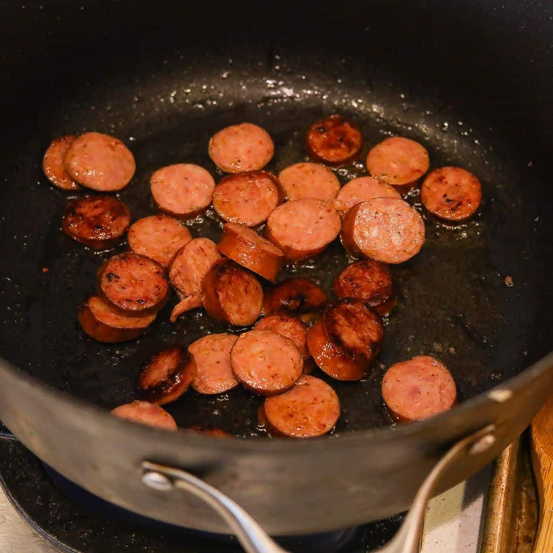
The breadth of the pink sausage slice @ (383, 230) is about 3.5 cm.
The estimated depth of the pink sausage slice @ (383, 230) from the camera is 43.4 cm.
